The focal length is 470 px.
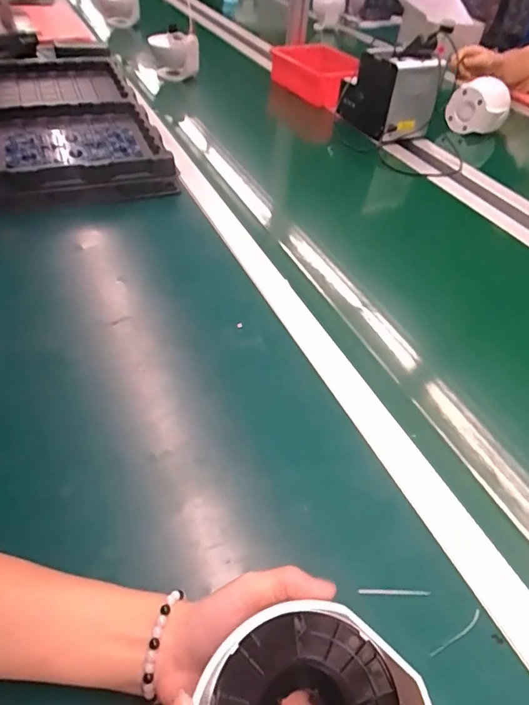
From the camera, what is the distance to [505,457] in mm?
449

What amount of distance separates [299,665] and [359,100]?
1106mm

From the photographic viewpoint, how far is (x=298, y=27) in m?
1.395

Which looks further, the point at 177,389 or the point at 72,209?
the point at 72,209

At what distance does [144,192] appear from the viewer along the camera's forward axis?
0.732 m

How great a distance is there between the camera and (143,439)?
1.393ft

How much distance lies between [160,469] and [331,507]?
149 millimetres

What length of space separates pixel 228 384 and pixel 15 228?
397 millimetres

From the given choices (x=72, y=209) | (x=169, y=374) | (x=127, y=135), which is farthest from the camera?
(x=127, y=135)

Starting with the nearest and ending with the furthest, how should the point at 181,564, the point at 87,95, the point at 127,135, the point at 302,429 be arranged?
1. the point at 181,564
2. the point at 302,429
3. the point at 127,135
4. the point at 87,95

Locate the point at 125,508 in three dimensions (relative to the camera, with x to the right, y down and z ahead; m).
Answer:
(-0.111, 0.125, 0.377)

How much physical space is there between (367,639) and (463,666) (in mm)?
115

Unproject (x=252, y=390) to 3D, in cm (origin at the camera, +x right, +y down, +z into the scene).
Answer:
(-1.2, 3.9, 48.2)

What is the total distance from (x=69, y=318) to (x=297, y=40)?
133.7 cm

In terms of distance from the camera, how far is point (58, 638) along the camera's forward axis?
0.885 ft

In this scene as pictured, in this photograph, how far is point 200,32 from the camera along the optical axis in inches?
49.71

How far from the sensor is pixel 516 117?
1573mm

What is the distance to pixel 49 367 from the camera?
48.0 centimetres

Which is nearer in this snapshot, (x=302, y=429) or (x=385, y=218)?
(x=302, y=429)

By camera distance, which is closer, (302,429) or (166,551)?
(166,551)

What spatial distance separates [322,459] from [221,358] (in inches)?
6.33

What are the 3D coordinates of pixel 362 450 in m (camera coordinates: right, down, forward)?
(0.090, 0.090, 0.429)

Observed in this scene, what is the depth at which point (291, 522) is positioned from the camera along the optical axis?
1.253 ft
